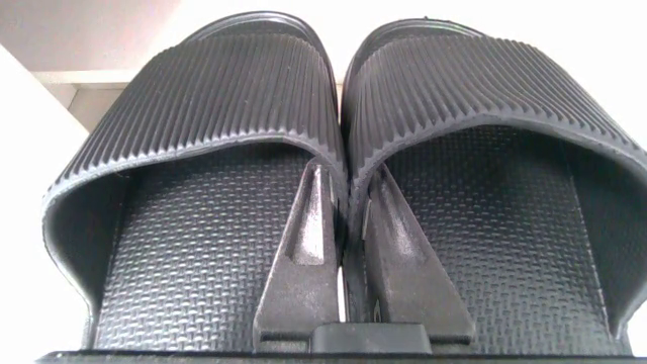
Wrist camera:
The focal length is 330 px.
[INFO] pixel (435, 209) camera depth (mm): 141
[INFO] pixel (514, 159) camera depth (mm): 147
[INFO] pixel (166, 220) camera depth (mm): 143
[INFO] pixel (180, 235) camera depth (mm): 140
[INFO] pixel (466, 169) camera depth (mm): 147
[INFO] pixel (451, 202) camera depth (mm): 143
